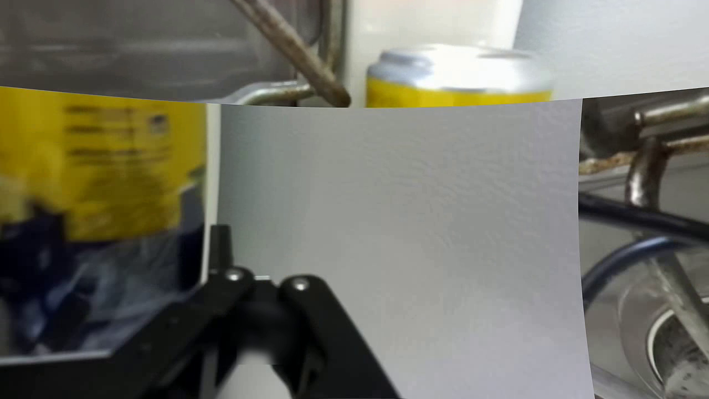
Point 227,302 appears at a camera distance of 101 mm.
